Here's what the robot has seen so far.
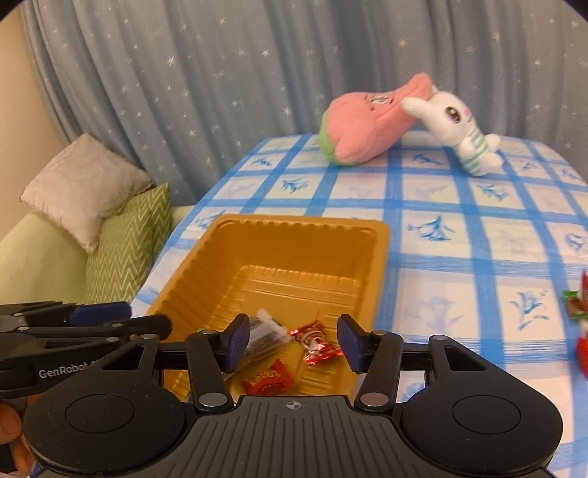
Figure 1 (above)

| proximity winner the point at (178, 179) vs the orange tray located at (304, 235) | The orange tray located at (304, 235). |
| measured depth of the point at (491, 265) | 26.2 centimeters. |
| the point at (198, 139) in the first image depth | 81.1 centimeters. |
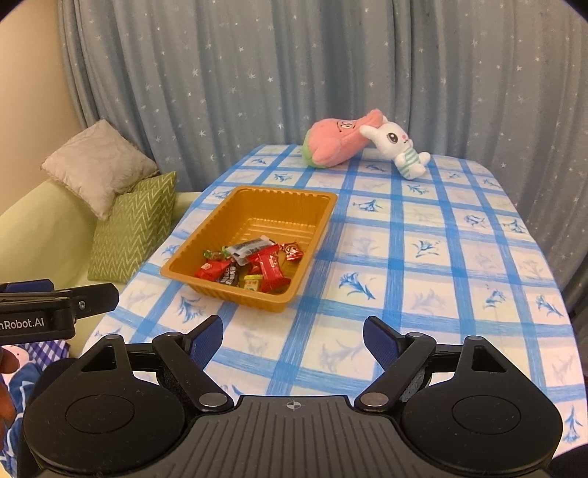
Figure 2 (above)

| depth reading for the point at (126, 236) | 89.2 centimeters. |
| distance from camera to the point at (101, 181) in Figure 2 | 89.9 centimeters. |
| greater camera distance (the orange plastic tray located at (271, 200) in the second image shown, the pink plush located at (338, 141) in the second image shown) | The pink plush. |
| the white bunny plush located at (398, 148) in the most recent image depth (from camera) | 59.8 centimeters. |
